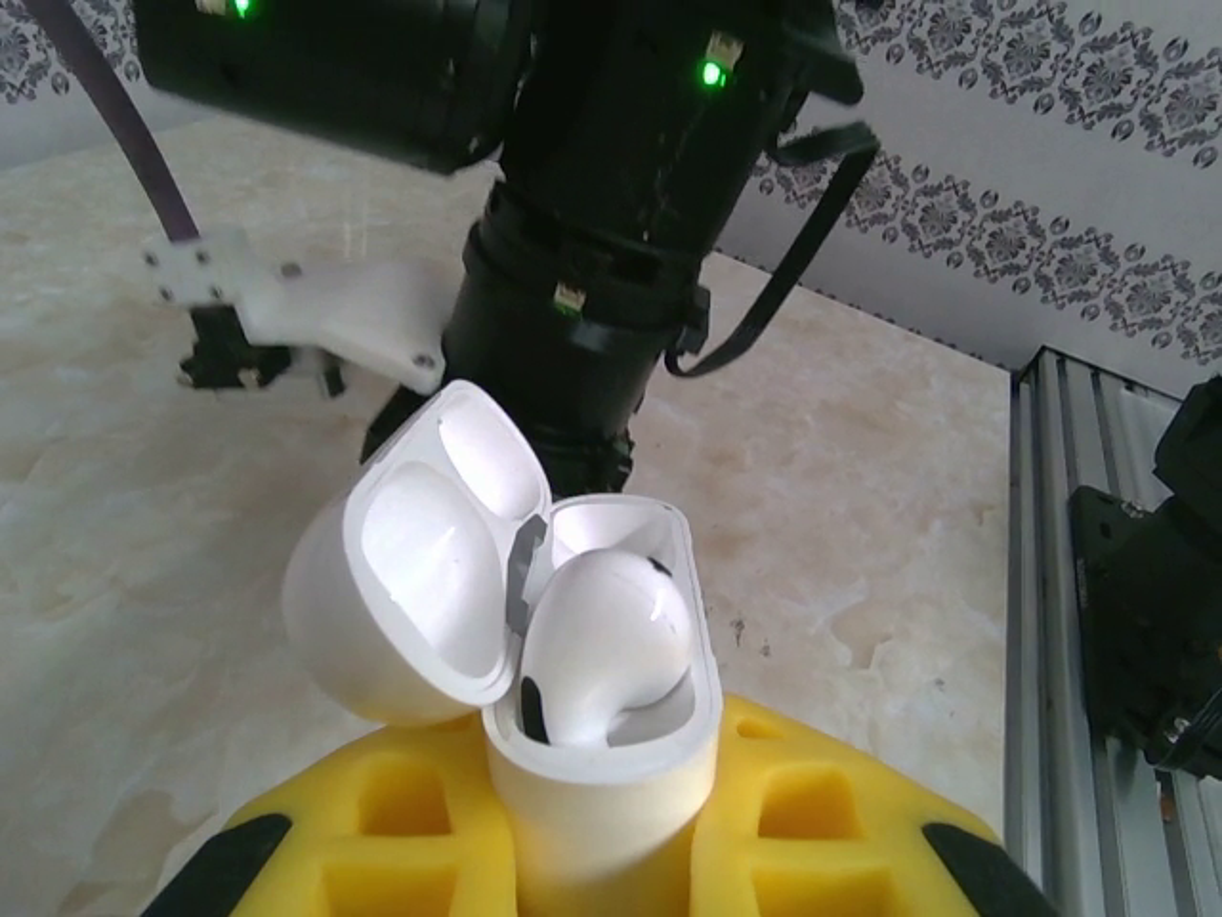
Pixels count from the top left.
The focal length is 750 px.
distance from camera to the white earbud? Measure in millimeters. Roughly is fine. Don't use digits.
sixty-four millimetres
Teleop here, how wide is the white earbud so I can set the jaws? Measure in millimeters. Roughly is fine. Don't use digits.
fifteen millimetres
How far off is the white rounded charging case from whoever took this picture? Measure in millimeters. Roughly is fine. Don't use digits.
sixty-five millimetres
